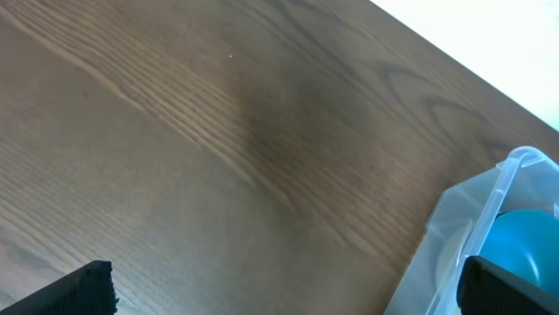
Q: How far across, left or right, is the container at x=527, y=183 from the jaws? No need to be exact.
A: It comes to 282 millimeters right.
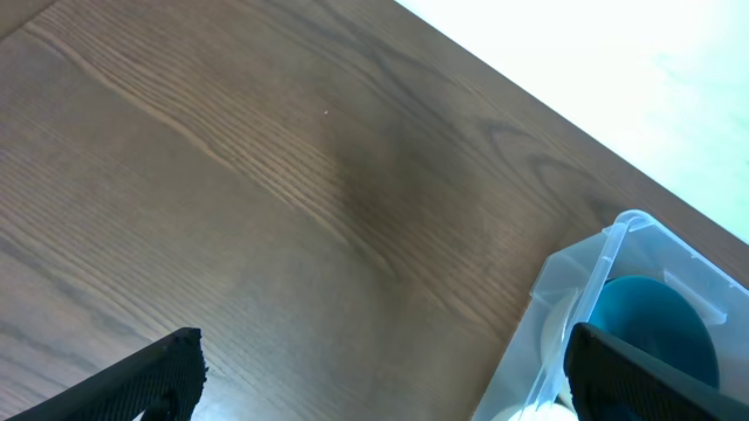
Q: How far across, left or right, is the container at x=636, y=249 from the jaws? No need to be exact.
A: It comes to 283 millimeters right.
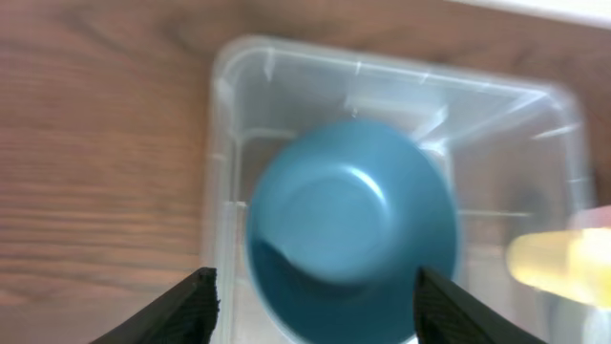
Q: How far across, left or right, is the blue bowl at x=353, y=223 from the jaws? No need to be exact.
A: It comes to 46 millimeters right.
